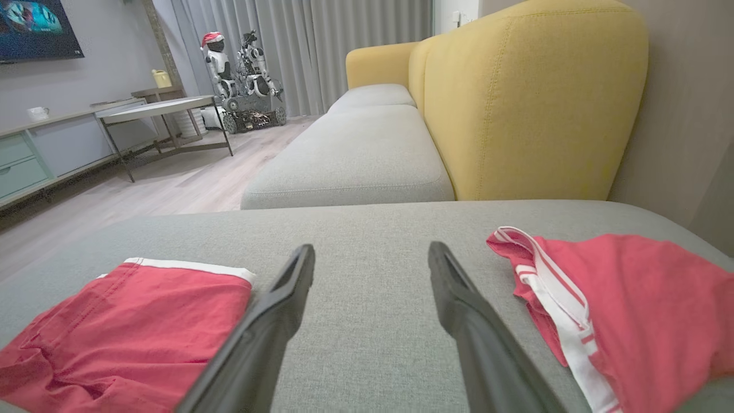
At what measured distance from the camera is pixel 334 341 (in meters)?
0.264

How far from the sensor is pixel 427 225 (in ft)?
1.372

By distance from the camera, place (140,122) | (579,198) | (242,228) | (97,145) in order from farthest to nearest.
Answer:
1. (140,122)
2. (97,145)
3. (579,198)
4. (242,228)

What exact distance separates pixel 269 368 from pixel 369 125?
1.138 metres

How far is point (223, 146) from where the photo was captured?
240.2 cm

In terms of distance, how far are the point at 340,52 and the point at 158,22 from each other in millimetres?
1929

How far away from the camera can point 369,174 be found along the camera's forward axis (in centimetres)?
71.3

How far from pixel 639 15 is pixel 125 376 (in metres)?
0.841

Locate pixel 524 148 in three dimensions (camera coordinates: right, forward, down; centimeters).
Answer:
(31.1, 55.3, -15.9)

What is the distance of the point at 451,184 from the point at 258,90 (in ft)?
10.525

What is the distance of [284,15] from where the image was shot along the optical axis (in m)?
3.220

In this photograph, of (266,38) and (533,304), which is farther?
(266,38)

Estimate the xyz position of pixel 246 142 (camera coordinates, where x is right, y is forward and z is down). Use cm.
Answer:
(-116.4, 271.8, -83.8)

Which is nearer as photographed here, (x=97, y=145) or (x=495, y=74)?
(x=495, y=74)

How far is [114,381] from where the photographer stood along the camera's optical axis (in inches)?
7.71

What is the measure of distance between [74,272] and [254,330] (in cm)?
54.4

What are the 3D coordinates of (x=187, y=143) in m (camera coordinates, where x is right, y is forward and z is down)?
(-1.874, 2.915, -0.893)

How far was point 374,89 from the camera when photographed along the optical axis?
232.2 cm

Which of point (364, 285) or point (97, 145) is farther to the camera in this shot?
point (97, 145)

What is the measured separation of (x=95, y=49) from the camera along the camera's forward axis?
228.8 cm

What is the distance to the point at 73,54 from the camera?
206.3cm

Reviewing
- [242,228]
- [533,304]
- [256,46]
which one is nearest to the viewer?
[533,304]

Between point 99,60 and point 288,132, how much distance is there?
168.7cm
